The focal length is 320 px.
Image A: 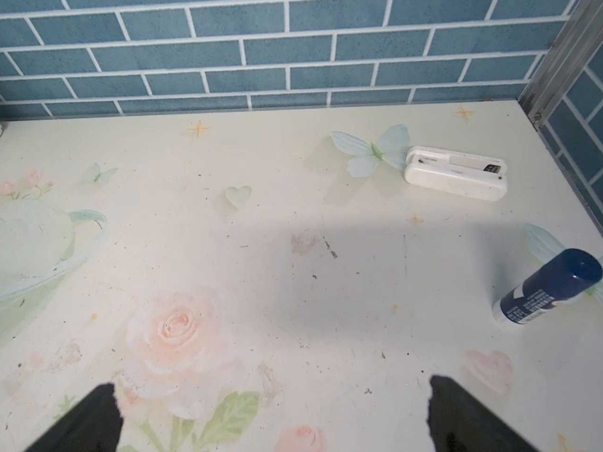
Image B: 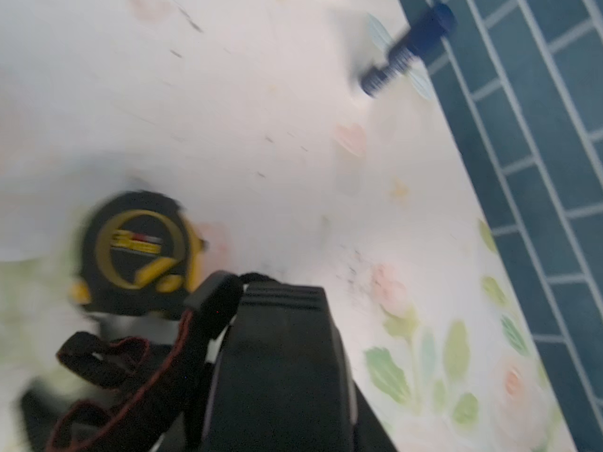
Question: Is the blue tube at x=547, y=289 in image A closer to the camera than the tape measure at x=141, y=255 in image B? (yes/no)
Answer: No.

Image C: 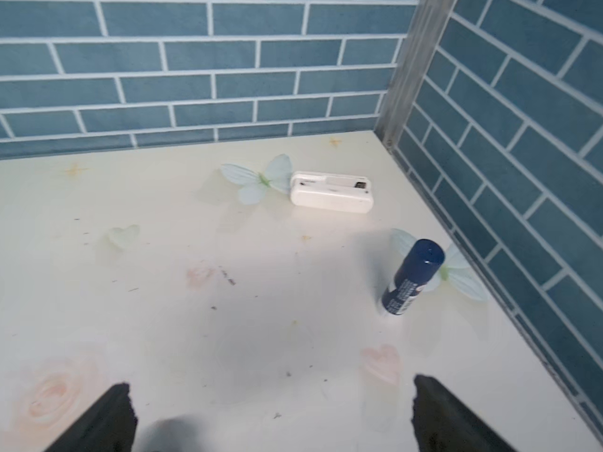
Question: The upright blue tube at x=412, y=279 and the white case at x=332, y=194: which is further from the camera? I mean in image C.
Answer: white case

